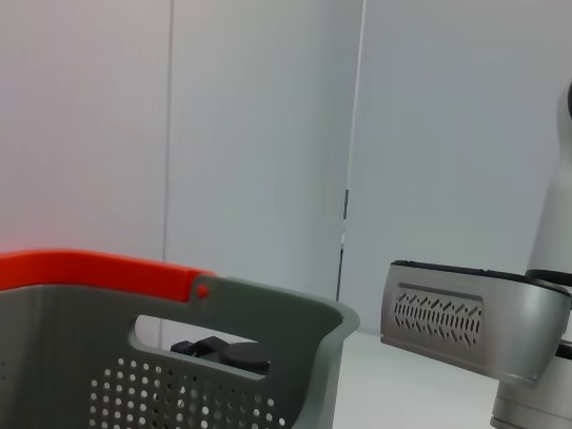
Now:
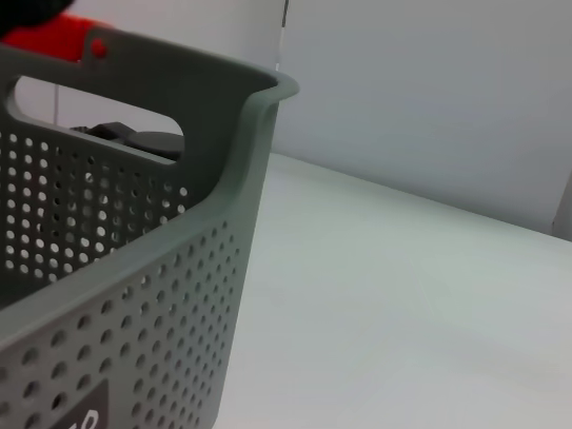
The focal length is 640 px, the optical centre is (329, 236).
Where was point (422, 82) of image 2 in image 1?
[474, 259]
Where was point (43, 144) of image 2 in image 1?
[157, 368]
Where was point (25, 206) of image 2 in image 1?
[141, 419]
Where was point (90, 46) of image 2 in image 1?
[195, 290]
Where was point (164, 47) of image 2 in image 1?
[253, 289]
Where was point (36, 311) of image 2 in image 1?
out of view
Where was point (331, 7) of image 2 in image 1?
[385, 201]
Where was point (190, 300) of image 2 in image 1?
out of view
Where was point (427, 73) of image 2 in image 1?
[477, 250]
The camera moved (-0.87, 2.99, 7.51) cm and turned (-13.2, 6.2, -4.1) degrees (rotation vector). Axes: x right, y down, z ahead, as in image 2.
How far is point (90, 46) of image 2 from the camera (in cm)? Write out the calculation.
Same point in image 1: (195, 290)
Lens distortion: small
Corrected for the turn = (195, 290) rotated by (13.2, -6.2, 4.1) degrees = (121, 128)
Shift in y = 128 − 46 = 82 px
Pixels from centre = 128 − 236 = -108 px
Depth = (focal length × move down − pixels from centre × move ahead) / shift = (640 × 2.99 − (-108) × 7.51) / 82 = (1913.6 − (-811.08)) / 82 = 2724.68 / 82 = 33.2 cm
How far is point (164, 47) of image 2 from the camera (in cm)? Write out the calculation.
Same point in image 1: (253, 289)
Lens distortion: small
Corrected for the turn = (253, 289) rotated by (13.2, -6.2, 4.1) degrees = (182, 132)
Shift in y = 132 − 47 = 85 px
Pixels from centre = 132 − 236 = -104 px
Depth = (focal length × move down − pixels from centre × move ahead) / shift = (640 × 2.99 − (-104) × 7.51) / 85 = (1913.6 − (-781.04)) / 85 = 2694.64 / 85 = 31.7 cm
